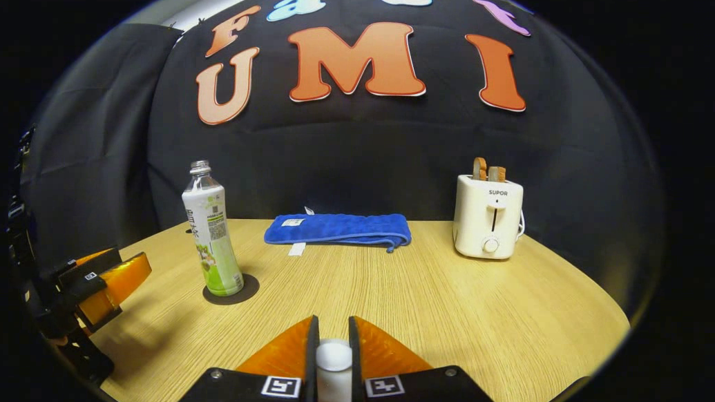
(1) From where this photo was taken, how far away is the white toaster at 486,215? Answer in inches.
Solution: 14.7 in or so.
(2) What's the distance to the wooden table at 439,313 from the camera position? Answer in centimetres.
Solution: Estimated at 23.7 cm.
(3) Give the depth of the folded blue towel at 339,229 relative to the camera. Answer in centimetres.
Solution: About 49.9 cm from the camera.
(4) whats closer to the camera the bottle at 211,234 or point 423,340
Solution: The nearer one is point 423,340.
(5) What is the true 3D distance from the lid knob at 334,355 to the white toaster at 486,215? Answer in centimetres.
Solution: I get 38.9 cm.
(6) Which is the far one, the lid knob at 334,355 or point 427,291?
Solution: Point 427,291 is the more distant one.
